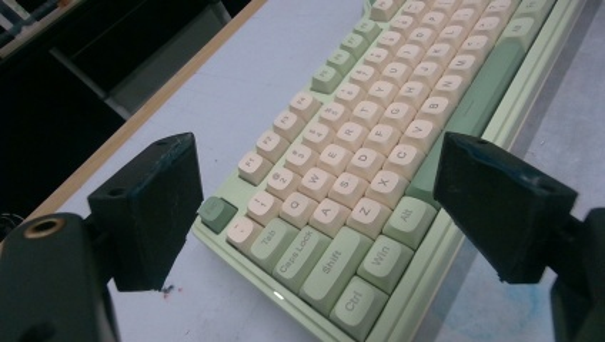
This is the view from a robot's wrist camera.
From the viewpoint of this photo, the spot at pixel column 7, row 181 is 1.38m away.
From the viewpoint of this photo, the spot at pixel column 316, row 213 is 0.17m away.
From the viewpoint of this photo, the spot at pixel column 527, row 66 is 0.18m away.
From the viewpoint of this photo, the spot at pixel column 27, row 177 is 1.42m away.
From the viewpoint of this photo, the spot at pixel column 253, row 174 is 0.20m away.
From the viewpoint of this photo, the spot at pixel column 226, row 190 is 0.21m away.
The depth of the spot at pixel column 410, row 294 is 0.13m.
